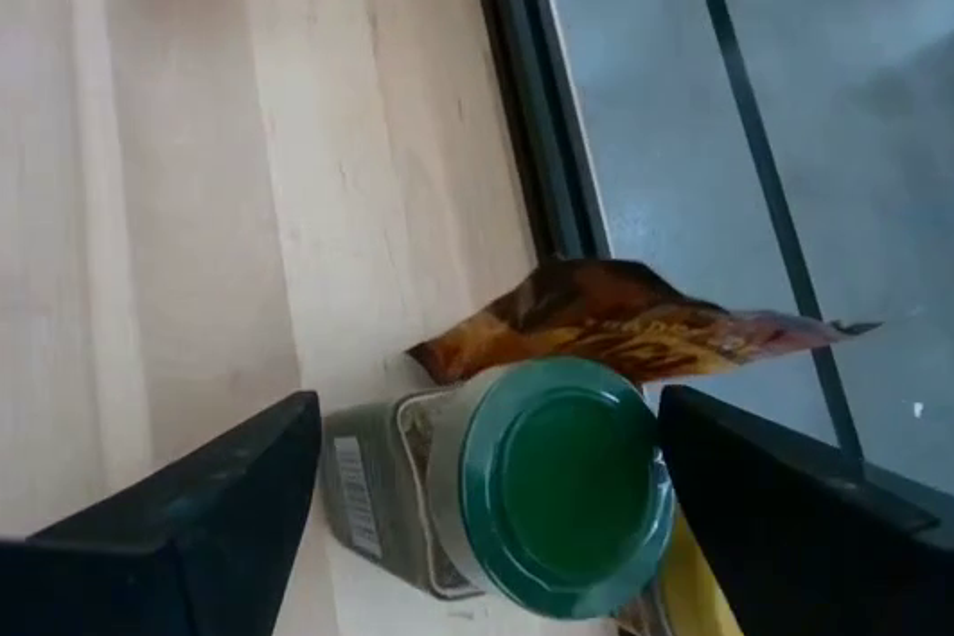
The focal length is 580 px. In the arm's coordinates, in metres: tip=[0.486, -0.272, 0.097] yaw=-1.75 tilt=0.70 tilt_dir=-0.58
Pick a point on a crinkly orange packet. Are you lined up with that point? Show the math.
Crinkly orange packet: at (626, 324)
Going straight down, the gripper lands at: (482, 419)
Error right in the image: about 0.028 m
Error up in the image: about 0.019 m
Image right, in the arm's axes = (cos(yaw), sin(yaw)) = (cos(-1.75), sin(-1.75)) = (-0.178, -0.984)
Image up, in the arm's axes = (-sin(yaw), cos(yaw)) = (0.984, -0.178)
Move = error right * image right + error up * image up = 0.028 * (-0.178, -0.984) + 0.019 * (0.984, -0.178) = (0.014, -0.031) m
Goal = tip + move = (0.486, -0.272) + (0.014, -0.031) = (0.500, -0.303) m
Length of the move = sqrt(0.014^2 + (-0.031)^2) = 0.034 m
Lined up (within 0.02 m)? 0.034 >= 0.02, so no
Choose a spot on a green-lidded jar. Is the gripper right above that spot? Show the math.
Green-lidded jar: at (563, 485)
Going straight down, the gripper lands at: (482, 419)
Error right in the image: about 0.007 m
Error up in the image: about -0.012 m
Image right, in the arm's axes = (cos(yaw), sin(yaw)) = (cos(-1.75), sin(-1.75)) = (-0.178, -0.984)
Image up, in the arm's axes = (-sin(yaw), cos(yaw)) = (0.984, -0.178)
Move = error right * image right + error up * image up = 0.007 * (-0.178, -0.984) + (-0.012) * (0.984, -0.178) = (-0.013, -0.005) m
Goal = tip + move = (0.486, -0.272) + (-0.013, -0.005) = (0.473, -0.277) m
Length of the move = sqrt((-0.013)^2 + (-0.005)^2) = 0.014 m
Lined up (within 0.02 m)? 0.014 < 0.02, so yes
